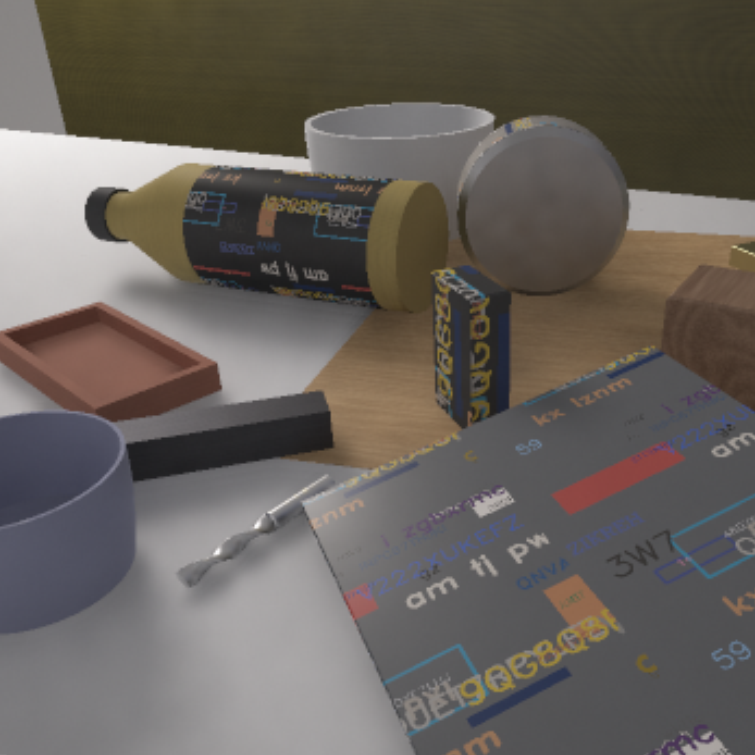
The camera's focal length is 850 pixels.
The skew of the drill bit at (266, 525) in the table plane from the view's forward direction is 43°.
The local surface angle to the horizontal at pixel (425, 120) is 88°.
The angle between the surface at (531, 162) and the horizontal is 90°.
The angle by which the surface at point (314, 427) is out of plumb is 0°.
